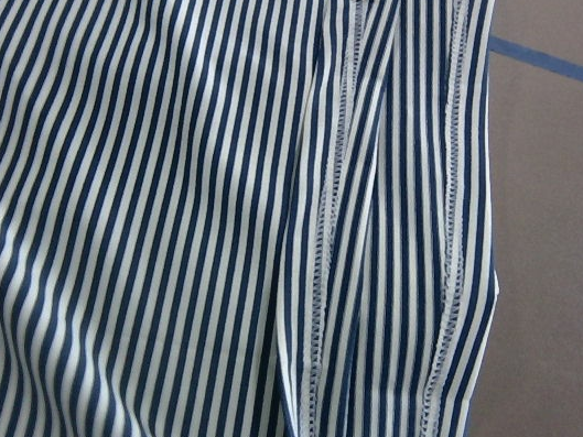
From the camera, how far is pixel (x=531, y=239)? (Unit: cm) ~23.6 centimetres
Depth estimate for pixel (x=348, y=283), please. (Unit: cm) ~20.3 centimetres
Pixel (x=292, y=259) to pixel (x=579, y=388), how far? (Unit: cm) ~13.6 centimetres
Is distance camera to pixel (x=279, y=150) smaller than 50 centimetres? yes
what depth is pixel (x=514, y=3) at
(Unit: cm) ~27.9 centimetres
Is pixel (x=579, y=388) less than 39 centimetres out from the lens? yes
